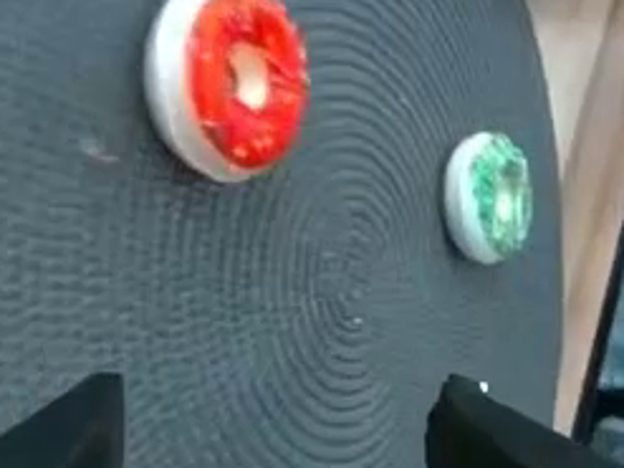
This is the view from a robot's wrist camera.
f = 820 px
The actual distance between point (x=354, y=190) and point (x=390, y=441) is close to 89 mm.
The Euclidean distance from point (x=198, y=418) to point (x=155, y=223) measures 52 mm.
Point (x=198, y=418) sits 209 mm from the camera.
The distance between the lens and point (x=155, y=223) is 199 mm.
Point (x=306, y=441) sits 248 mm from the camera.
